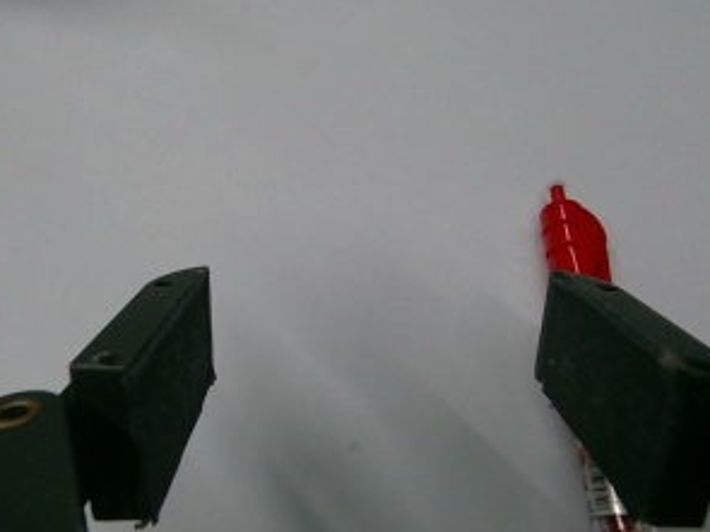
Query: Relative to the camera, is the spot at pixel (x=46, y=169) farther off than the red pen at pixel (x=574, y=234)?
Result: yes
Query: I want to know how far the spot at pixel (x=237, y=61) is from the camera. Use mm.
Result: Around 214 mm.
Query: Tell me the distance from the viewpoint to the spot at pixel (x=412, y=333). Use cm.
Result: Approximately 13.7 cm.
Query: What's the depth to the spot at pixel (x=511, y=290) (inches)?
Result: The spot at pixel (x=511, y=290) sits about 5.6 in away.
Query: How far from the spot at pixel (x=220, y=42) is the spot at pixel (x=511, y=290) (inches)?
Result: My estimate is 6.6 in.
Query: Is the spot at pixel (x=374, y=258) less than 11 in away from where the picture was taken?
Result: yes
